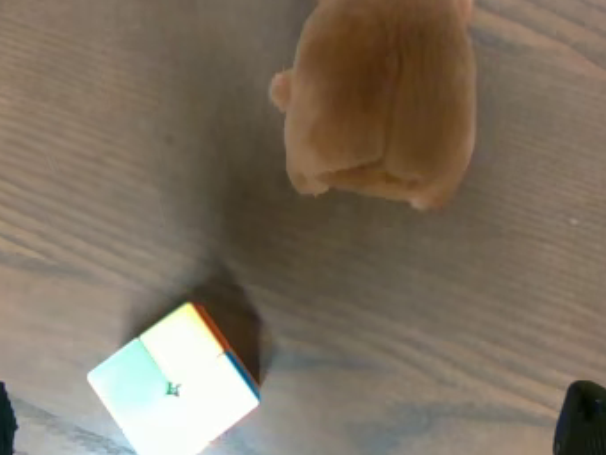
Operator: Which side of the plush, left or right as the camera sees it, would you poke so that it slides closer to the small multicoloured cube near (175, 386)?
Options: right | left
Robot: right
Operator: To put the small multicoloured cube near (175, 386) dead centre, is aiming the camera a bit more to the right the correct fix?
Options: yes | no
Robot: no
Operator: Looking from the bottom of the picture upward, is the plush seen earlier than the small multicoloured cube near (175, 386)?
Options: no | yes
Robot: no
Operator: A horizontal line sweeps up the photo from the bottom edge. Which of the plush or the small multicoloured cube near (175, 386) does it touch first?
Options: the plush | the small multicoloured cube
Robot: the small multicoloured cube
